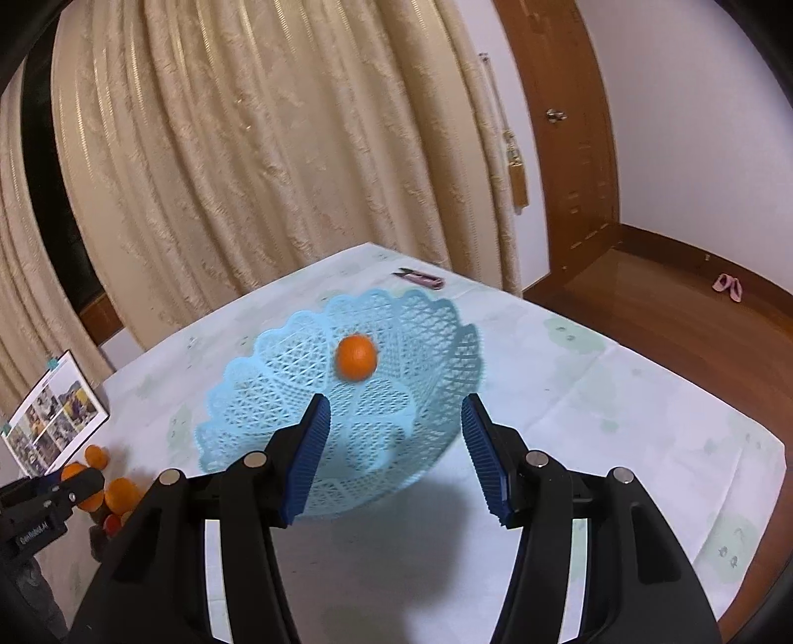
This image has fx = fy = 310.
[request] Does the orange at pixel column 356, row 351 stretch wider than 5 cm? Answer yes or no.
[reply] No.
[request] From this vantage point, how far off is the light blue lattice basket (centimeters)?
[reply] 21.5
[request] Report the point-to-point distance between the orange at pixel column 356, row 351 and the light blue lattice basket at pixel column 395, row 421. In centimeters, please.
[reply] 6.6
